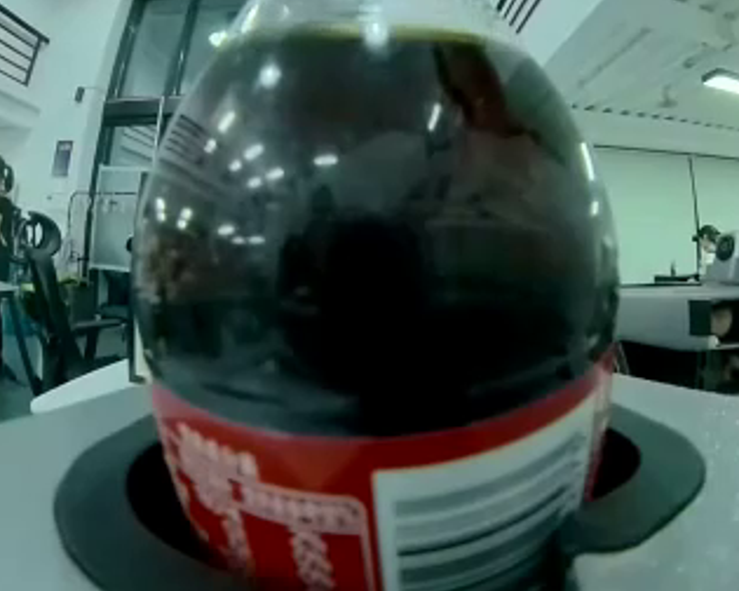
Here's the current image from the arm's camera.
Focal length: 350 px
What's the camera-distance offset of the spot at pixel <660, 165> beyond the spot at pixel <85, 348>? 1.73 m.
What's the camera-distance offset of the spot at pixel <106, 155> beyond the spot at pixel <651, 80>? 1.42 m.
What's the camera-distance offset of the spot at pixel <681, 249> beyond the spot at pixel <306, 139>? 3.49 m.
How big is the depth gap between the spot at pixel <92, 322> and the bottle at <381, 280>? 1.62 m behind.
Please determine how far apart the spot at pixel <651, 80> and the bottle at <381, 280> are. That's roughly 3.83 m.
